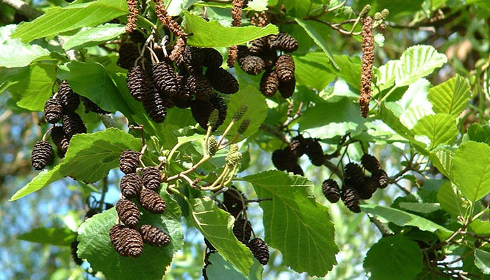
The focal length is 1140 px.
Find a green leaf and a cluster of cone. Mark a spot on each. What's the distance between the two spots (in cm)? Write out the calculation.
Green leaf: pixel (296, 222), depth ~ 59.2 cm
Cluster of cone: pixel (180, 83), depth ~ 52.3 cm
Gap across the image ~ 8.8 cm
Depth gap = 59.2 - 52.3 = 6.9 cm
Distance = sqrt(gap across the image**2 + depth gap**2) = sqrt(8.8**2 + 6.9**2) = 11.2 cm
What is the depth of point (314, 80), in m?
0.678
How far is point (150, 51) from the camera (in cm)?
53.8
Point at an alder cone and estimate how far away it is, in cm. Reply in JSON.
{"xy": [155, 105], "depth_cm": 52.6}
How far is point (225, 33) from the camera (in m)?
0.520
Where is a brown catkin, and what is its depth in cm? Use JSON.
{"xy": [366, 65], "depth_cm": 57.2}
